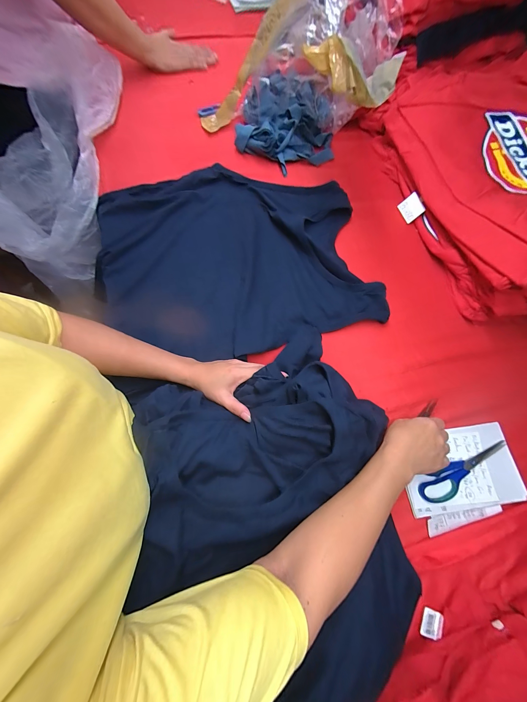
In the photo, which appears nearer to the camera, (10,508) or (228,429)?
(10,508)

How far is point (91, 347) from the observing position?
0.350 meters

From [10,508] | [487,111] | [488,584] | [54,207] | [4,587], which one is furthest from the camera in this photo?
[54,207]

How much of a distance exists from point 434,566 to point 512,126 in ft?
2.699

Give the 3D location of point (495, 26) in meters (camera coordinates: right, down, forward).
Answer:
(0.528, -0.739, 0.559)

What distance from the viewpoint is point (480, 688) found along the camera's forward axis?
298 millimetres

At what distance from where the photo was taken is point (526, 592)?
38.2cm

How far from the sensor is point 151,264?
495 mm

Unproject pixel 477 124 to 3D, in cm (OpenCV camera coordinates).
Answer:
(43.2, -45.9, 49.7)

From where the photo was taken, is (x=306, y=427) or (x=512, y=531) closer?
(x=306, y=427)

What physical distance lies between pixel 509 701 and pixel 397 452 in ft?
0.972

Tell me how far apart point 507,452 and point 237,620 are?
1.690 ft

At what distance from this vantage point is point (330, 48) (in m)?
0.362

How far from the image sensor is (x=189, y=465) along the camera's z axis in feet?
1.020

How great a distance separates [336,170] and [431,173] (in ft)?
0.674

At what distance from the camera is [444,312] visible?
50.2 centimetres

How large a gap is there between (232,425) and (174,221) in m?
0.433

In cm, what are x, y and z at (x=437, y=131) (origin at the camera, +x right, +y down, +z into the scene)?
(36.3, -45.9, 51.4)

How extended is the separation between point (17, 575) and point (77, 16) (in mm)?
937

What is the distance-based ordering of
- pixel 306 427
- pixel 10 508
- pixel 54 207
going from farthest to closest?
1. pixel 54 207
2. pixel 306 427
3. pixel 10 508

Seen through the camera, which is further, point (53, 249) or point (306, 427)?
point (53, 249)

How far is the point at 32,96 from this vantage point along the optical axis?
1.890ft

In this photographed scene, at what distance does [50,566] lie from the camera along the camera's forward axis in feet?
0.511
